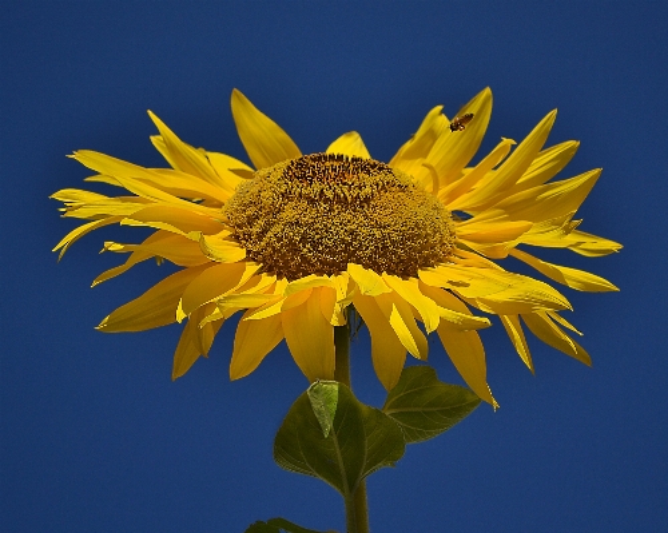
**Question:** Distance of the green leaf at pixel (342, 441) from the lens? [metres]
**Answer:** Its depth is about 0.614 m.

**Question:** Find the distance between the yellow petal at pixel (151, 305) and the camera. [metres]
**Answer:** Somewhere near 0.621 m.

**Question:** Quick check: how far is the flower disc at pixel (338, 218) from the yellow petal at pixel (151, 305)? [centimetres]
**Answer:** Straight line: 9.2 cm.

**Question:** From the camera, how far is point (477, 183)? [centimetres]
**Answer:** Point (477, 183) sits about 72.5 cm away.

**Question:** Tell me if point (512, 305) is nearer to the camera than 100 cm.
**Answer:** Yes

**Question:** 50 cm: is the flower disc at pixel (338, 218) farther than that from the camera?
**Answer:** Yes

